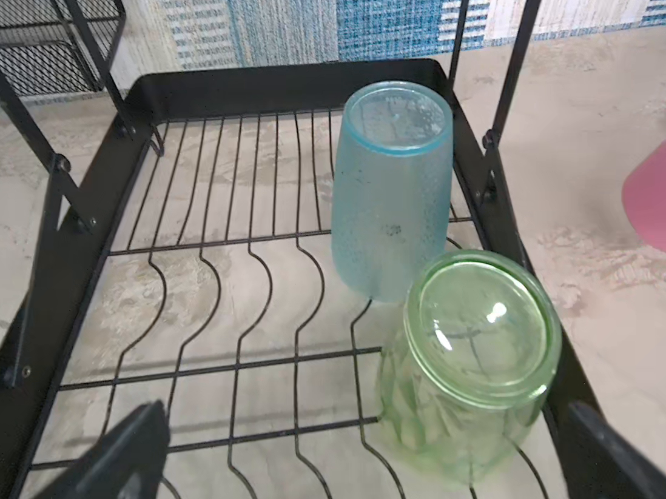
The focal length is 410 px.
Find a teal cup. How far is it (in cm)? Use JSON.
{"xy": [390, 194], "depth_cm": 21.1}
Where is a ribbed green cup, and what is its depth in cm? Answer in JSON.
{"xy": [469, 365], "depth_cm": 15.6}
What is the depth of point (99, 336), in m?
0.26
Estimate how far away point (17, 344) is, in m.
0.21
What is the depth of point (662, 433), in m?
0.24
